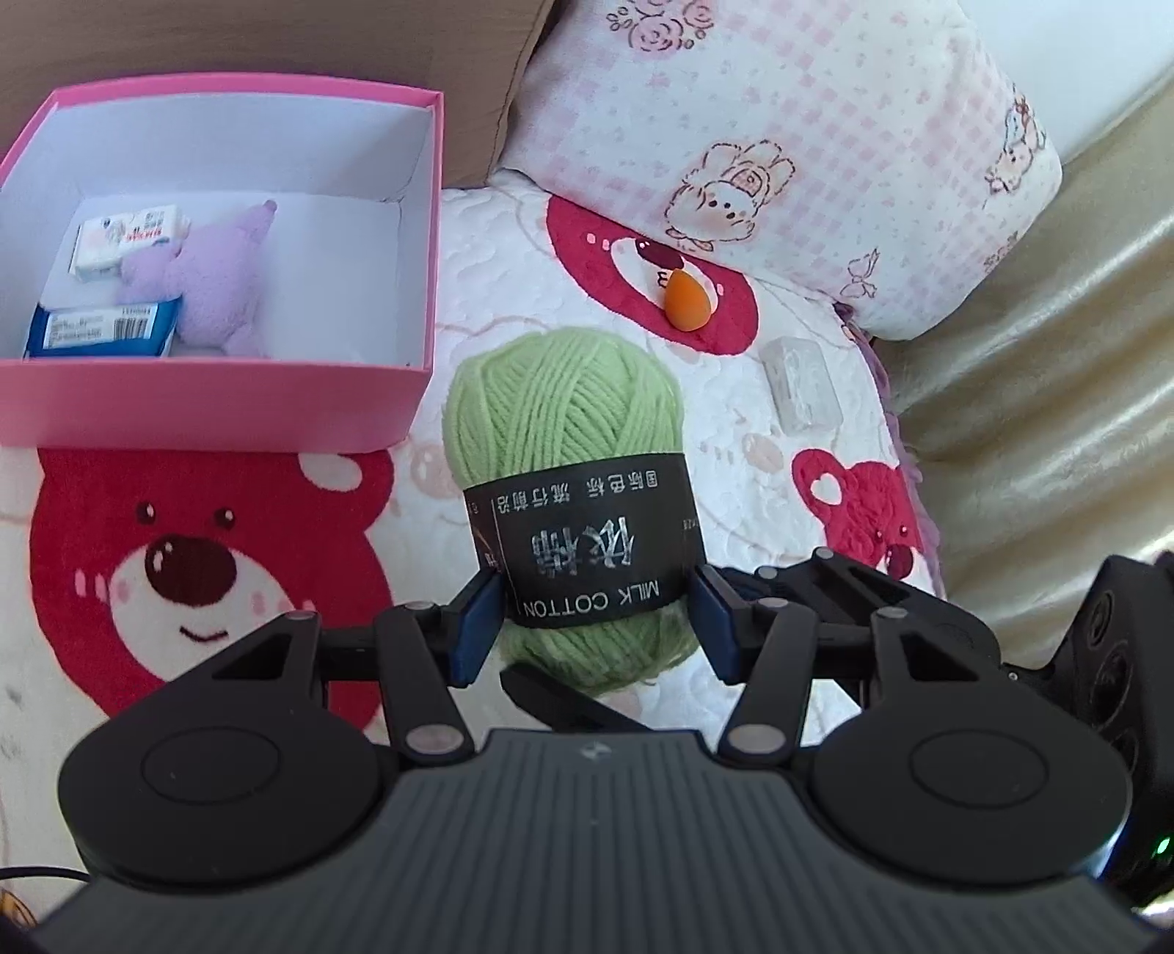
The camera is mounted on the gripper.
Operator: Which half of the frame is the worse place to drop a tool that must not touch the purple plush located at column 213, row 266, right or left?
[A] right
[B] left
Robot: [B]
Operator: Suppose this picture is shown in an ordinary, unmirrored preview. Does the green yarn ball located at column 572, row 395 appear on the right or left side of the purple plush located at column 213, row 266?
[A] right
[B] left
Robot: [A]
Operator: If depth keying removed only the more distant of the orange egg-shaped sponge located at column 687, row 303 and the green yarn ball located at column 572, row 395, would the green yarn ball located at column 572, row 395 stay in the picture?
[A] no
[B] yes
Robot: [B]
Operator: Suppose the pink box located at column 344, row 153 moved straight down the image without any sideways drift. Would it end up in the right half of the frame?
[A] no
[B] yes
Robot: [A]
